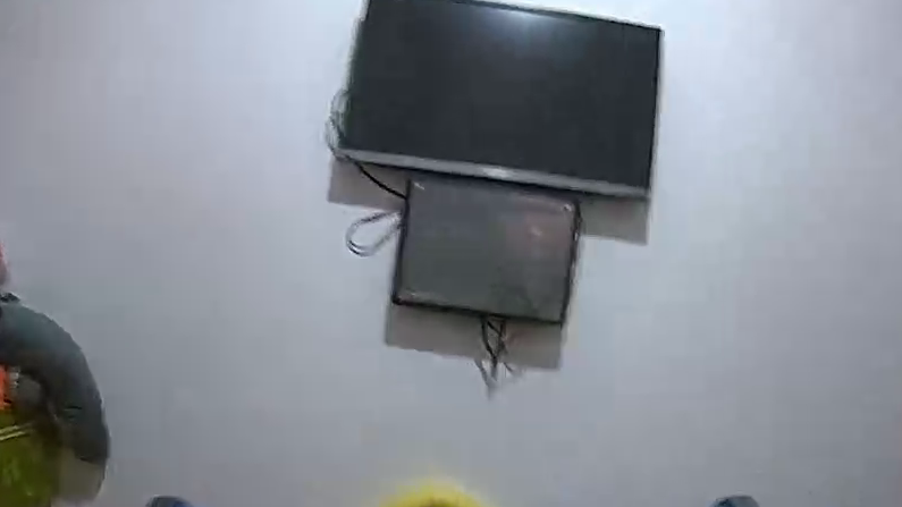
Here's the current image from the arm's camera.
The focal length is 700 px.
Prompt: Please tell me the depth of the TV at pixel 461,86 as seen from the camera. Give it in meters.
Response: ~1.542 m

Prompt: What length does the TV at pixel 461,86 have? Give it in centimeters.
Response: ~71.9 cm

